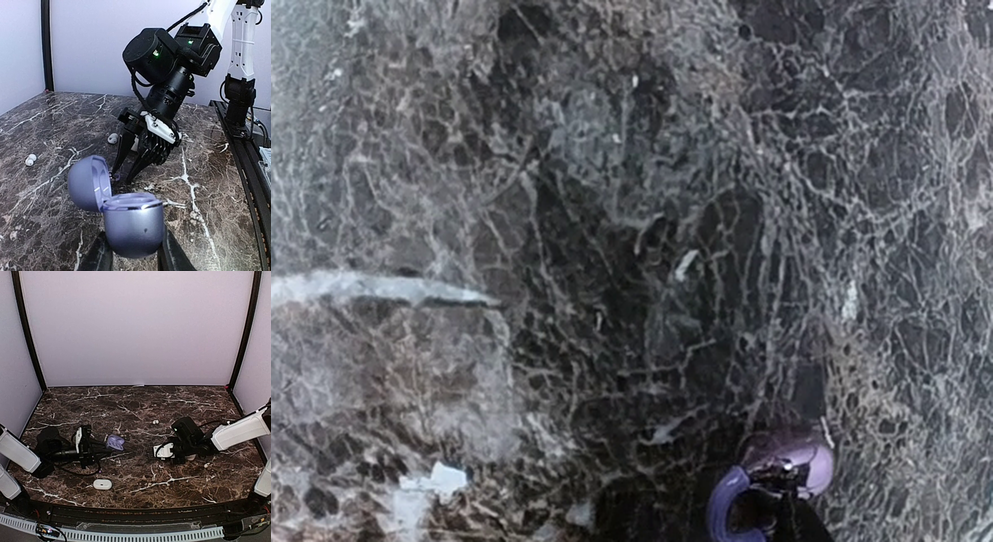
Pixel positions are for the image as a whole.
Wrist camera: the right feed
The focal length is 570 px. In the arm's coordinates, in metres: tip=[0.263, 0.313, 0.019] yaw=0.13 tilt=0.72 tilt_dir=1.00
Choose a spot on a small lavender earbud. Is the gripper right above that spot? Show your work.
Small lavender earbud: pixel (768, 475)
Going straight down, the gripper lands at: (694, 511)
Offset right in the image ≈ 0.014 m
Offset up in the image ≈ 0.006 m
Image right, in the arm's axes = (cos(yaw), sin(yaw)) = (cos(0.13), sin(0.13)) = (0.992, 0.130)
Image up, in the arm's axes = (-sin(yaw), cos(yaw)) = (-0.130, 0.992)
Move = offset right × image right + offset up × image up = 0.014 × (0.992, 0.130) + 0.006 × (-0.130, 0.992) = (0.013, 0.008) m
Goal = tip + move = (0.263, 0.313) + (0.013, 0.008) = (0.276, 0.321) m
Length of the move = √(0.013² + 0.008²) = 0.015 m
Lined up (within 0.02 m)? 0.015 < 0.02, so yes
